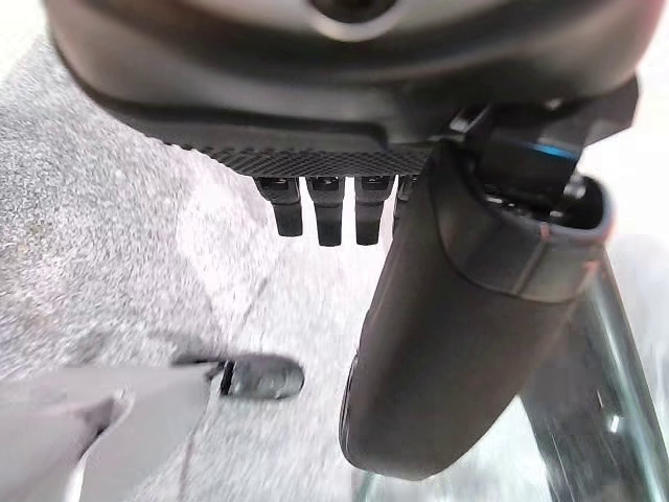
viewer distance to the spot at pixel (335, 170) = 89 mm.
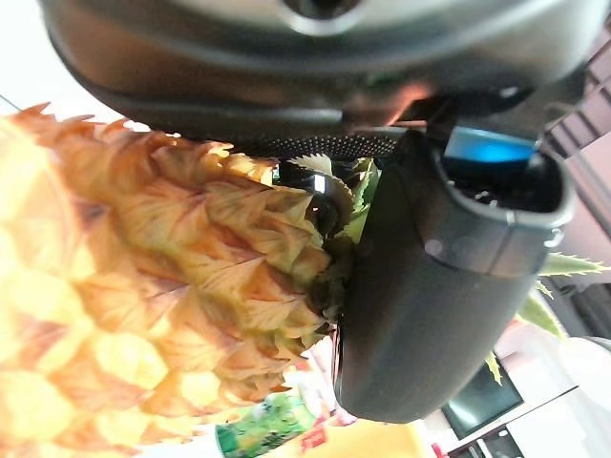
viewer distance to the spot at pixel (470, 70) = 47 mm.
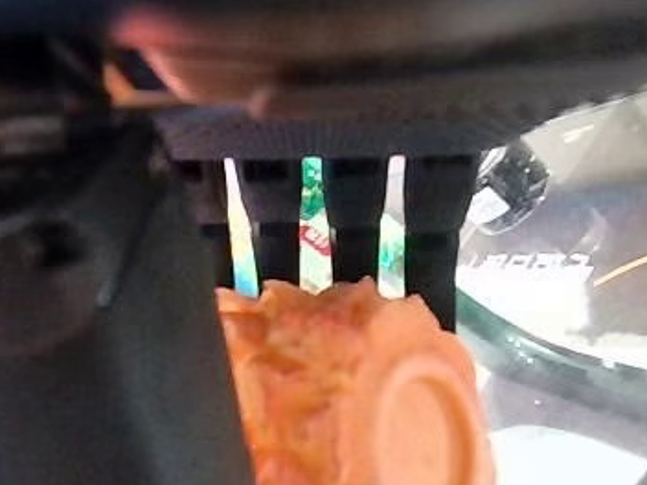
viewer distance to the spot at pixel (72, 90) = 50 mm.
